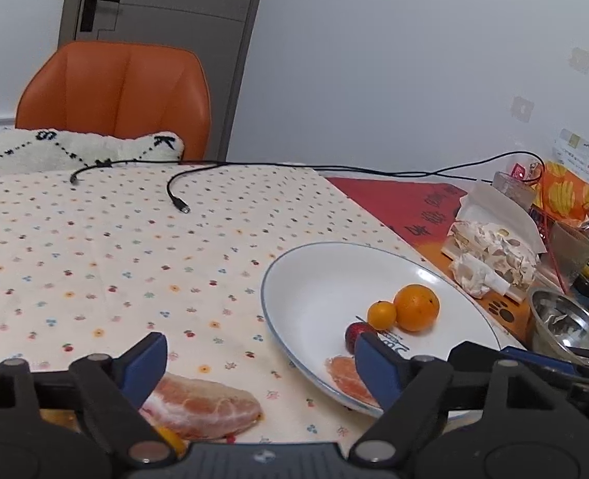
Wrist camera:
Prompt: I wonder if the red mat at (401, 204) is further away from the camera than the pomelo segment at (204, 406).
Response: yes

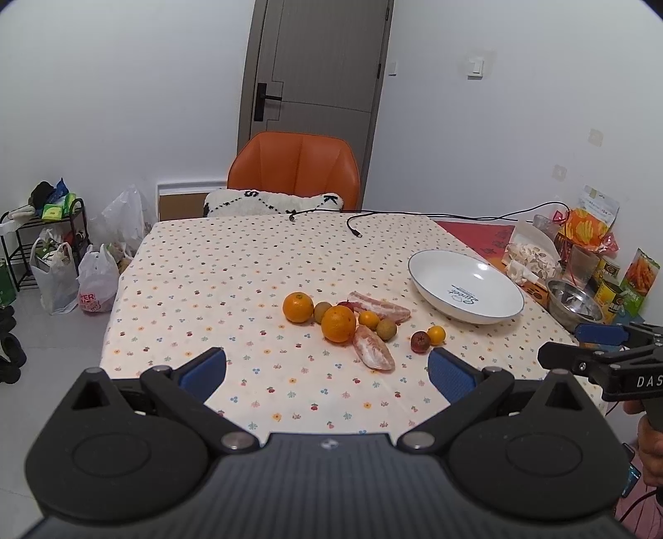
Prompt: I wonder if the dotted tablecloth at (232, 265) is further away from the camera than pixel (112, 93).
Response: no

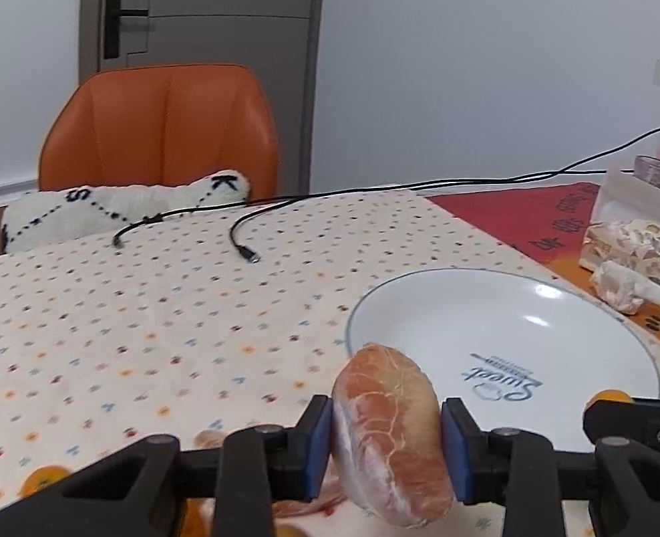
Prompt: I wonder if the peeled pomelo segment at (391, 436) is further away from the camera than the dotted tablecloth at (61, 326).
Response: no

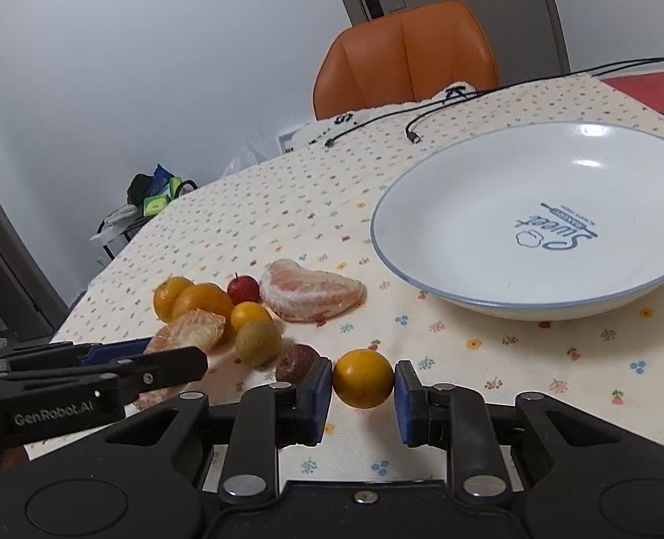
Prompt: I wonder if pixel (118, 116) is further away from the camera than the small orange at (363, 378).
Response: yes

